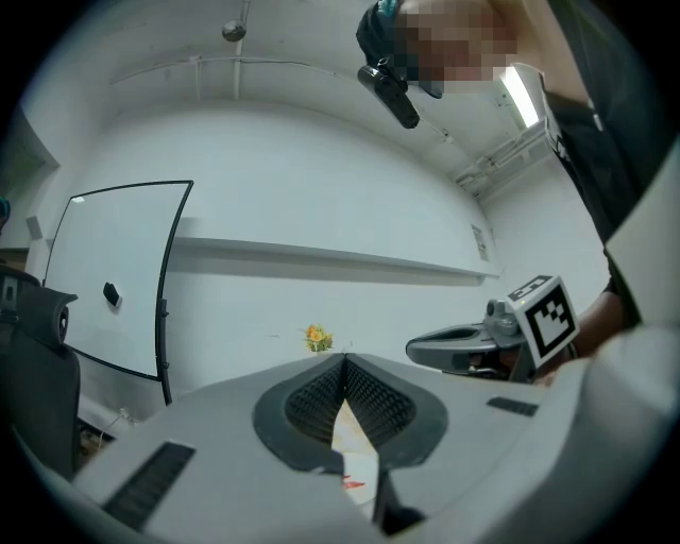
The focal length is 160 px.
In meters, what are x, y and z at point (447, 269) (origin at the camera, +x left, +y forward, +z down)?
(-1.089, 1.458, -0.045)

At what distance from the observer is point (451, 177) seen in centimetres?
203.5

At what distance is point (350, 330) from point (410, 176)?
65.37 inches

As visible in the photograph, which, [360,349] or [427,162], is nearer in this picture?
[360,349]

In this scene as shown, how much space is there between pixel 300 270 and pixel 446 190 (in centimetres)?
219.8

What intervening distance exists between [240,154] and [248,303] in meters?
0.995

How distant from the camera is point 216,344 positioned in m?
0.712

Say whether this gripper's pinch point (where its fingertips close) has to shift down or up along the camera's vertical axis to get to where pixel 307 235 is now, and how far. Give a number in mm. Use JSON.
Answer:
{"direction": "up", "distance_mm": 275}

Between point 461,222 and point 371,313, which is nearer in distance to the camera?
point 371,313

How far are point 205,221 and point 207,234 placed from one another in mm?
81

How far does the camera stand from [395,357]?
43.84 inches

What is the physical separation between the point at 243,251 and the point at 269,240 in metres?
0.215

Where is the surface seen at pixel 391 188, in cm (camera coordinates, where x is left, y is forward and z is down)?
(-45.4, 130.4, -76.6)

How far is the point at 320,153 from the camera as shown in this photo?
108.9 centimetres

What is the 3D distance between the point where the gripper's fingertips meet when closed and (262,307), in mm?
886

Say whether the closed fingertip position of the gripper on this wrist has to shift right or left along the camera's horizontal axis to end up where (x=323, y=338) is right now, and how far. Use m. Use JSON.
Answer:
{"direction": "left", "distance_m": 0.082}

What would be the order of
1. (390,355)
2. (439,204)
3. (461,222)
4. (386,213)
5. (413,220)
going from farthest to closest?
(461,222) → (439,204) → (413,220) → (386,213) → (390,355)

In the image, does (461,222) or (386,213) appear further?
(461,222)

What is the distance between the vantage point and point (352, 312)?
1.057 meters

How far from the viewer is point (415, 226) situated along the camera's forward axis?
1305mm

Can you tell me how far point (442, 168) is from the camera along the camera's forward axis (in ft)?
6.248

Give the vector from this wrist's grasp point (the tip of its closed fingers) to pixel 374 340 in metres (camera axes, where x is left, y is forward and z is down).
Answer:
(-0.231, 0.967, 0.422)

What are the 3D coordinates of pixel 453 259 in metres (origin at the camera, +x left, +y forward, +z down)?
(-1.151, 1.447, -0.144)

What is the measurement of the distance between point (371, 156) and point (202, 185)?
1407 millimetres

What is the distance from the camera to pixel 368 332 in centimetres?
107.1

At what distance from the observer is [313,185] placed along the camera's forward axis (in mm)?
996

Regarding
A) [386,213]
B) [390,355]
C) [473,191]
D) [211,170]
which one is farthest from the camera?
[473,191]
